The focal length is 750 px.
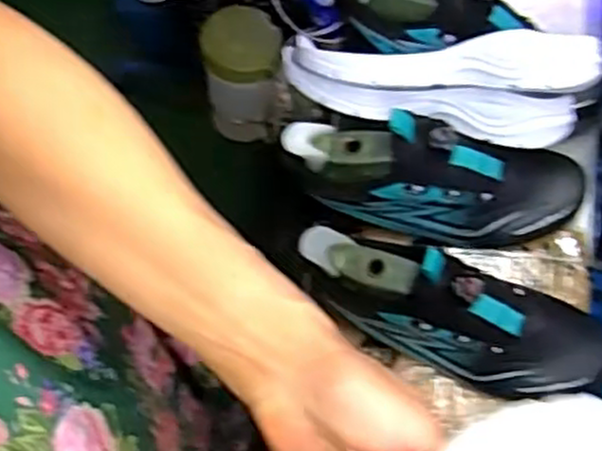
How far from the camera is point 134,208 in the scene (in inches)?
14.00

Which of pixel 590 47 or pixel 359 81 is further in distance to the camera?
pixel 359 81

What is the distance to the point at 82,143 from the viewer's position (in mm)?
349

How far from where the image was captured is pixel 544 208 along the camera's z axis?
1.916ft

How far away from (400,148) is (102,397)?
10.72 inches

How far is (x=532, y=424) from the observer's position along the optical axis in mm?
306

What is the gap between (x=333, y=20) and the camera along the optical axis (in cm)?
64.5

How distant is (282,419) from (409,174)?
0.258 meters

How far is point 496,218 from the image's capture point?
0.586 meters

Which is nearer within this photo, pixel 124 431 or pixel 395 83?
pixel 124 431

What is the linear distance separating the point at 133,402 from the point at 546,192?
13.81 inches

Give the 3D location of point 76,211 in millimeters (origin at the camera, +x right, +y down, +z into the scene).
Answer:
(-100, -6, 357)

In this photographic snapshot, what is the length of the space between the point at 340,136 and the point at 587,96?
207 mm

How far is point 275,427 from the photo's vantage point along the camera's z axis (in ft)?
1.166

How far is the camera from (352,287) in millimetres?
541

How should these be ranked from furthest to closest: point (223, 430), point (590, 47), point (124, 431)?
point (223, 430)
point (590, 47)
point (124, 431)

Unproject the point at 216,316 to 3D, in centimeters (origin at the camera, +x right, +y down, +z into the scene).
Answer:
(-3.8, 4.2, 35.5)

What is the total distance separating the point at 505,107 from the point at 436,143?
0.206 feet

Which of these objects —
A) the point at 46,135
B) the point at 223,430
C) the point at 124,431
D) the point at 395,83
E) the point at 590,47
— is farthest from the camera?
the point at 223,430

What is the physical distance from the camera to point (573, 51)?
19.89 inches

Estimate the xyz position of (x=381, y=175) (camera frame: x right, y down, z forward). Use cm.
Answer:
(6.1, -3.8, 56.6)

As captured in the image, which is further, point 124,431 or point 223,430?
point 223,430

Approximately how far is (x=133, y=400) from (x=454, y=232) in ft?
0.943
